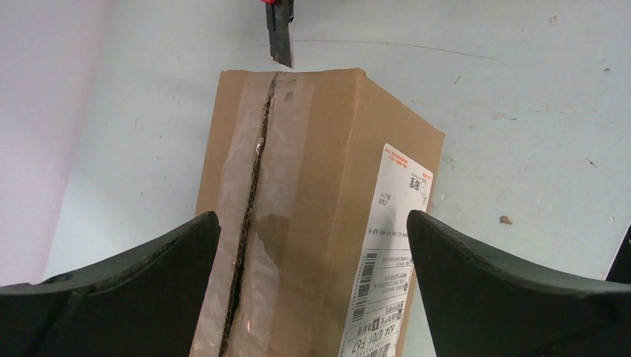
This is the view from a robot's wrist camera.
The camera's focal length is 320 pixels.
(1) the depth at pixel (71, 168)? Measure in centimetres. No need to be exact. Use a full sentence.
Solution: Pixel (71, 168) lies at roughly 57 cm from the camera.
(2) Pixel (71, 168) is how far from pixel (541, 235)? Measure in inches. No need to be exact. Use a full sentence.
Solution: A straight line from pixel (541, 235) to pixel (71, 168) would be 27 in long.
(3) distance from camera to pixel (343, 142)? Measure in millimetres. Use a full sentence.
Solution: Pixel (343, 142) sits 129 mm from the camera.
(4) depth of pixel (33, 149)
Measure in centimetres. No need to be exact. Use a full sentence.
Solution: In this image, the depth of pixel (33, 149) is roughly 52 cm.
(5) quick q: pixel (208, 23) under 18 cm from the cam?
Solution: no
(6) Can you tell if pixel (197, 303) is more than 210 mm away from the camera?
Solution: no
